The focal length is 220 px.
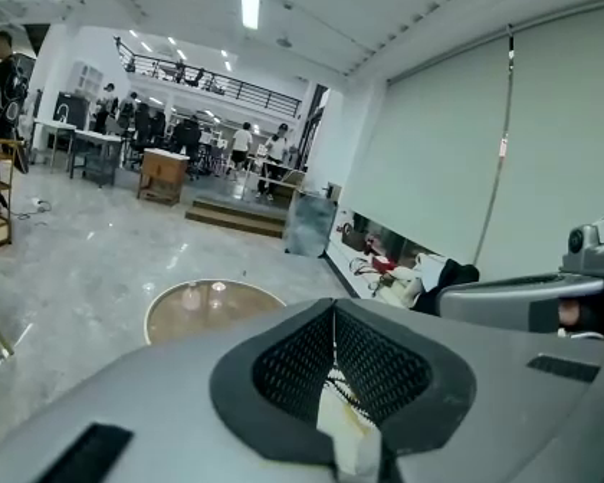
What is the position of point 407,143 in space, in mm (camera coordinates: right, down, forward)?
(1051, -959, 1844)

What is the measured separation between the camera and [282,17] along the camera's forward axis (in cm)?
181.0

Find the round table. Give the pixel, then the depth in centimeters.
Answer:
[213, 311], 101.9 centimeters

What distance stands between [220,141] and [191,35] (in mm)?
2499

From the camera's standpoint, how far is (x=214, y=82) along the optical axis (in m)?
4.139

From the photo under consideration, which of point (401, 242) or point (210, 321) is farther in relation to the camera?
point (401, 242)

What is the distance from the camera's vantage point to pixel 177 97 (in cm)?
420.0

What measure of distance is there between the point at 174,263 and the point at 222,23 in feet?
10.618

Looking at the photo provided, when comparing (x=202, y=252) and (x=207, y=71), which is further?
(x=207, y=71)

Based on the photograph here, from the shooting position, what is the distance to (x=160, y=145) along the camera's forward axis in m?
3.659

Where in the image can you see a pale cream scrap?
(347, 430)

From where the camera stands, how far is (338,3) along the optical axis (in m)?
1.360

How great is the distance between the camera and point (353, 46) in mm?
2063

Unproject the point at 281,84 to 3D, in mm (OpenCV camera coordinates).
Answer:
(-594, -3669, 4284)

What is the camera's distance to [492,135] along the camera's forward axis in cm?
100.9

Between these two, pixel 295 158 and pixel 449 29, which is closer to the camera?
pixel 449 29

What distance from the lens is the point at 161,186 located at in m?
3.097

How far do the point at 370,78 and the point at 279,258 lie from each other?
8.807 feet

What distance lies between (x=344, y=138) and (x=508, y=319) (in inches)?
126.46
